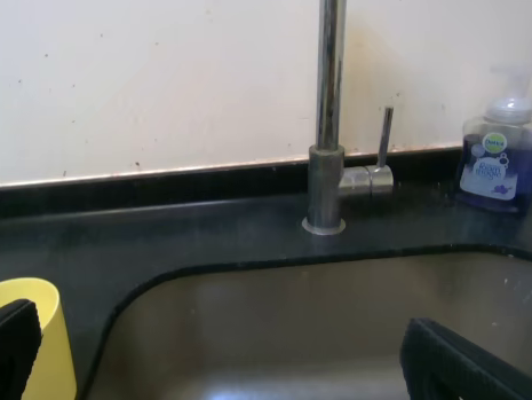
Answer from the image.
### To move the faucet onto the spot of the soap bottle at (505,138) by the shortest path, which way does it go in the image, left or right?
right

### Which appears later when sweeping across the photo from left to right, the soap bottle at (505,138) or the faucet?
the soap bottle

